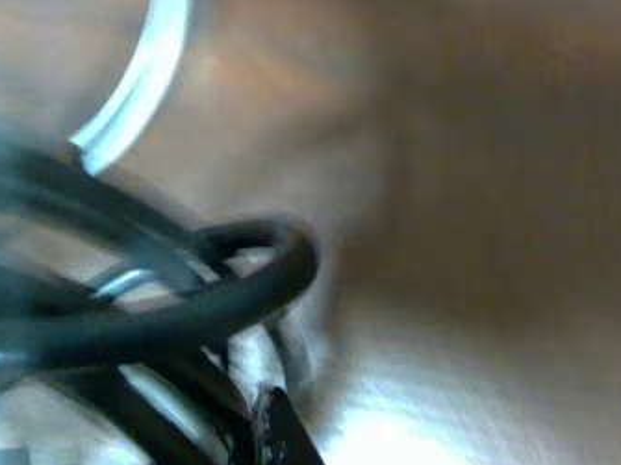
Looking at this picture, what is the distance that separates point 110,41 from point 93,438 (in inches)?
3.67

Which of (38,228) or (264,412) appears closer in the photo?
(264,412)

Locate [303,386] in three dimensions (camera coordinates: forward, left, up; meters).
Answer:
(0.127, 0.002, -0.032)

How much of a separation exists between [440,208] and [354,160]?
0.02m

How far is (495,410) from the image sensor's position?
11.9 cm

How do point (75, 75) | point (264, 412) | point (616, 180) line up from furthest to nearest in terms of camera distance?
point (75, 75), point (616, 180), point (264, 412)

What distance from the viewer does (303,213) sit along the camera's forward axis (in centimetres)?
12.4

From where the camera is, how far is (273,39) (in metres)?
0.12

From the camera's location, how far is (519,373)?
0.12m

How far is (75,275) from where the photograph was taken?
13.9 centimetres

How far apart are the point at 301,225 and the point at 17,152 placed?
0.238 feet

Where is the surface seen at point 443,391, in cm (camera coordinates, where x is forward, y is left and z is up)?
(12.0, -2.5, -3.1)

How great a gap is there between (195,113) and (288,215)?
0.03 metres

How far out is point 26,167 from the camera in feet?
0.45

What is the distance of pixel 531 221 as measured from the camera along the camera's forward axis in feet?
0.38

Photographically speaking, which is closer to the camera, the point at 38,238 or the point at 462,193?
the point at 462,193

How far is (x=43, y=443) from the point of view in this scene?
0.14m

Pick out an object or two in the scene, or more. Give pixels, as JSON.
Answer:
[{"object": "white cable", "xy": [167, 37]}, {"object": "black cable", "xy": [228, 288]}]
